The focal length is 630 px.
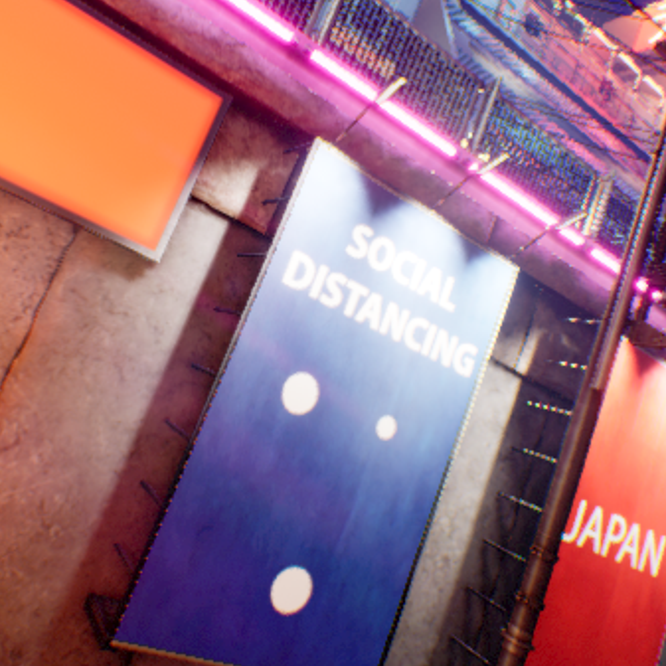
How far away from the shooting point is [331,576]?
5950 millimetres

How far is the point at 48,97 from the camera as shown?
15.2ft

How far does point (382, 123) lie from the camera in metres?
6.97

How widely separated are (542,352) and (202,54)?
5.33 m

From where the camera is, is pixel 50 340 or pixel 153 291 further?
pixel 153 291

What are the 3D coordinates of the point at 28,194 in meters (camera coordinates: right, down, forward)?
(-2.41, -1.10, 4.64)

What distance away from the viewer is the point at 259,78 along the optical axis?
5552 millimetres

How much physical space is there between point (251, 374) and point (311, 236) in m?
1.30

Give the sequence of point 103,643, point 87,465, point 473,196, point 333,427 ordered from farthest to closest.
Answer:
point 473,196
point 333,427
point 87,465
point 103,643

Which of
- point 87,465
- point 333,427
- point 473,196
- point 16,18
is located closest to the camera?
point 16,18

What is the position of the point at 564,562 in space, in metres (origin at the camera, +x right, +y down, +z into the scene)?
(2.45, 2.44, 7.64)

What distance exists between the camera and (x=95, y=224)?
16.3 feet

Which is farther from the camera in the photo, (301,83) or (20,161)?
(301,83)

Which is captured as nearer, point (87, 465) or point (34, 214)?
point (34, 214)

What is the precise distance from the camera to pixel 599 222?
954cm

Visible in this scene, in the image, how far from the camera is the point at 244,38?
597 cm

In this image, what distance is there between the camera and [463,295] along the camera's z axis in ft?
21.3

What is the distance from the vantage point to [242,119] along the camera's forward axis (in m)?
5.67

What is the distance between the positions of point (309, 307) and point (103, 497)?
2.40 m

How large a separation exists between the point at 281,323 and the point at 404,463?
1907 mm

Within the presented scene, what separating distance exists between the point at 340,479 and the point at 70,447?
7.82 feet

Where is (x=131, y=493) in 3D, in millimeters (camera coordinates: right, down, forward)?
(-1789, 1378, 5534)

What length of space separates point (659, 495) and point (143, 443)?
6335 mm
